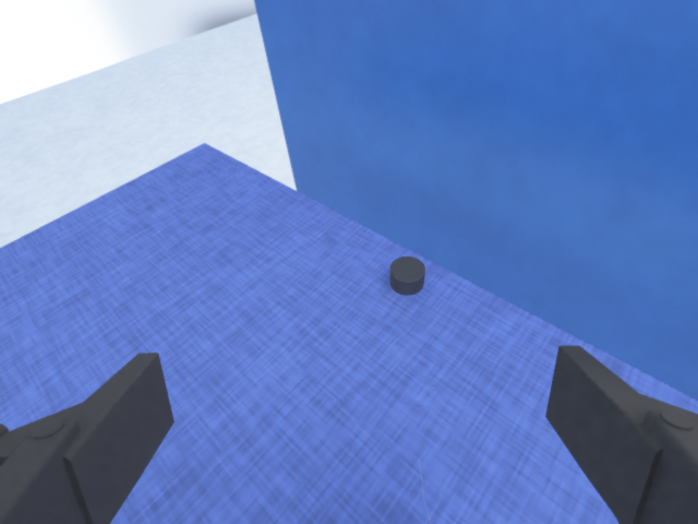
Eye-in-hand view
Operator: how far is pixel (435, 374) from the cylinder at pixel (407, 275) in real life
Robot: 8.6 cm
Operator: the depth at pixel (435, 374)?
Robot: 28.2 cm
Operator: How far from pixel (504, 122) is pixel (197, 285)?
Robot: 35.7 cm
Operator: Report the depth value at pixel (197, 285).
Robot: 36.4 cm
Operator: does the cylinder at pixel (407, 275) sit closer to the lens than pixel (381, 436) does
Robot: no
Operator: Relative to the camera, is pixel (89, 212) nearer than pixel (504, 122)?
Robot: no
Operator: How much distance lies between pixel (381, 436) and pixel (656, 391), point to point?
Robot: 19.7 cm
